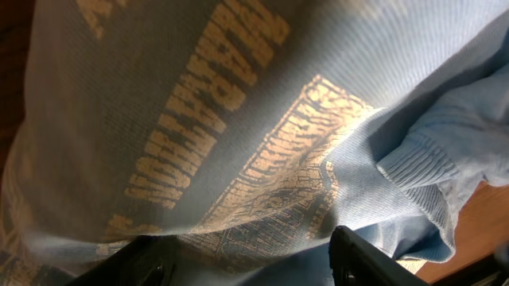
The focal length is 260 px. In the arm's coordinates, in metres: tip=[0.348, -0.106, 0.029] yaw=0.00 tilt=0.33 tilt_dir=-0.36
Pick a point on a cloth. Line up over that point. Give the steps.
Cloth: pixel (221, 110)
Spot straight below the gripper: (248, 223)
Gap right in the image ≈ -0.008 m
Gap up in the image ≈ 0.051 m
Image right, in the arm's axes = (cos(yaw), sin(yaw)) = (cos(0.00), sin(0.00)) = (1.000, 0.000)
Image up, in the arm's axes = (-sin(yaw), cos(yaw)) = (0.000, 1.000)
Move = gap right * image right + gap up * image up = -0.008 * (1.000, 0.000) + 0.051 * (0.000, 1.000) = (-0.008, 0.051) m
Goal = tip + move = (0.348, -0.106) + (-0.008, 0.051) = (0.340, -0.055) m
Length of the move = sqrt((-0.008)^2 + 0.051^2) = 0.052 m
Lined up to begin with (within 0.02 m)? 0.052 >= 0.02, so no
